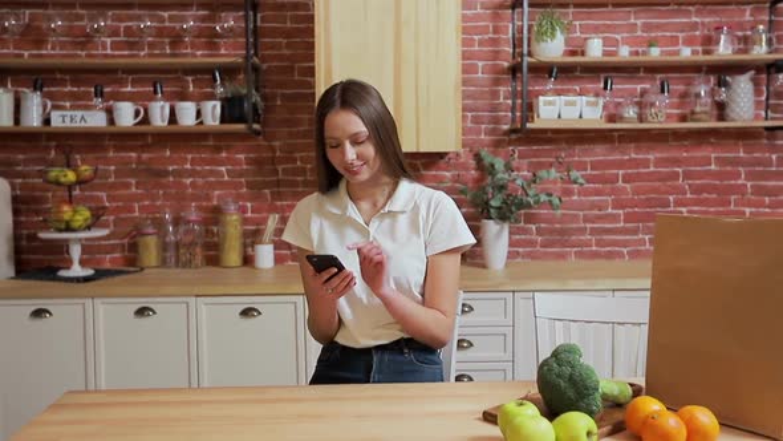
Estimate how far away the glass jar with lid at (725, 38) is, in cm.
345.9
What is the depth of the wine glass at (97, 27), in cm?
343.8
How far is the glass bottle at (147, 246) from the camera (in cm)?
352.0
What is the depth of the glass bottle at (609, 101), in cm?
355.7
